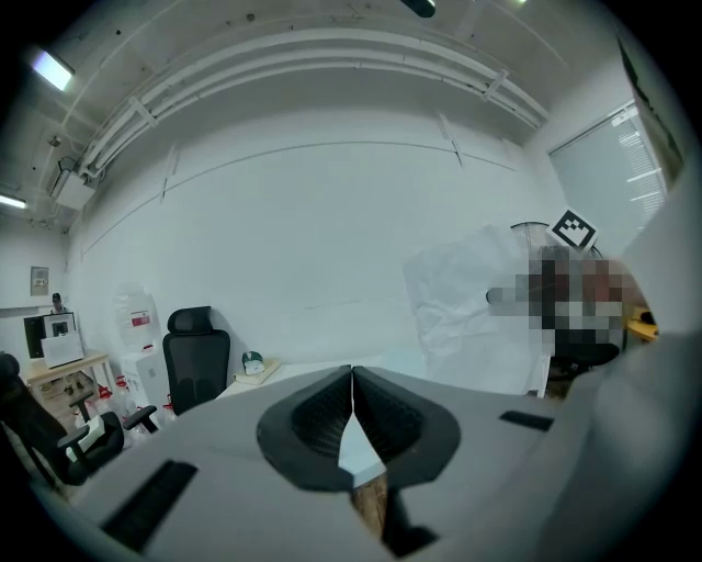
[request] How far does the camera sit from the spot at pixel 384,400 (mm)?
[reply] 73 millimetres.
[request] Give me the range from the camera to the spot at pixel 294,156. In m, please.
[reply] 0.943 metres.
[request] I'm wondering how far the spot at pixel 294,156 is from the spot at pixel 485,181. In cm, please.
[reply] 152.8 centimetres.
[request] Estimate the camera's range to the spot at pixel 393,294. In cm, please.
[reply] 95.7 centimetres.
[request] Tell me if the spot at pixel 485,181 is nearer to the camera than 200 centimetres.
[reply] Yep.
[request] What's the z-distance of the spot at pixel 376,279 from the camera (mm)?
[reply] 954 millimetres.
